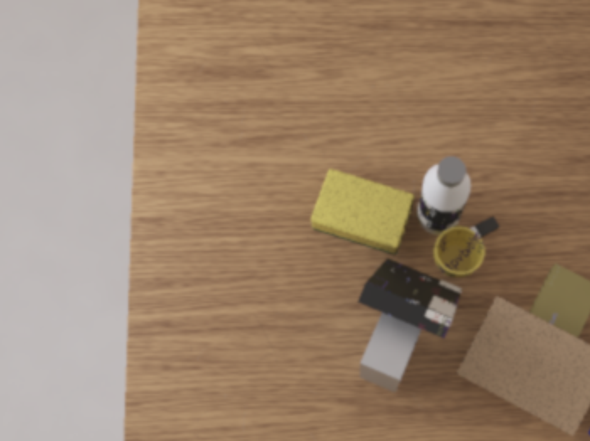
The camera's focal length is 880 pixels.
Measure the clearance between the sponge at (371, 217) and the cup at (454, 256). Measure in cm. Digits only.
4.0
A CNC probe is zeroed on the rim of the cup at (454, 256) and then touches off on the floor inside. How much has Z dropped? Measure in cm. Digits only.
4.0
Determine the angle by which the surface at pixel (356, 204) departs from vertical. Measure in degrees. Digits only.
90
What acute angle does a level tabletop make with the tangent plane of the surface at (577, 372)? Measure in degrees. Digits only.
20
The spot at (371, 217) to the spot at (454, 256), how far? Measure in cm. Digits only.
11.1
